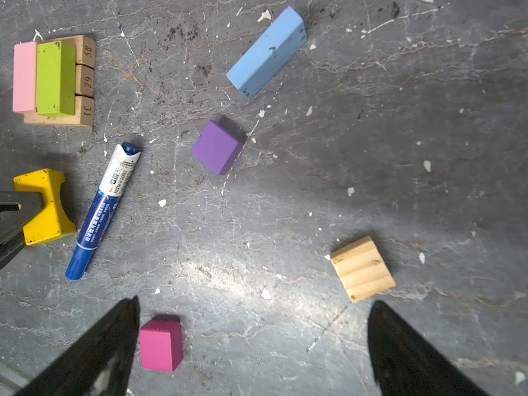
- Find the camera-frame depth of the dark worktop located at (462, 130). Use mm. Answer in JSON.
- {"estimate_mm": 167}
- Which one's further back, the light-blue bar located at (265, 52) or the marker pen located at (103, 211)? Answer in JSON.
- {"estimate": "marker pen"}
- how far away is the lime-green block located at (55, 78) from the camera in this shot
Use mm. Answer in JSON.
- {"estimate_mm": 231}
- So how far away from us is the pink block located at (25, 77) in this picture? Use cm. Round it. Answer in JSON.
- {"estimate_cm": 24}
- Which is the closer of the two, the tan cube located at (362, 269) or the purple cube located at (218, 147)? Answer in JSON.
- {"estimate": "tan cube"}
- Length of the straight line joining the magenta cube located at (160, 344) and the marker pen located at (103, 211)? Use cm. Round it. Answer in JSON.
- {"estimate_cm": 11}
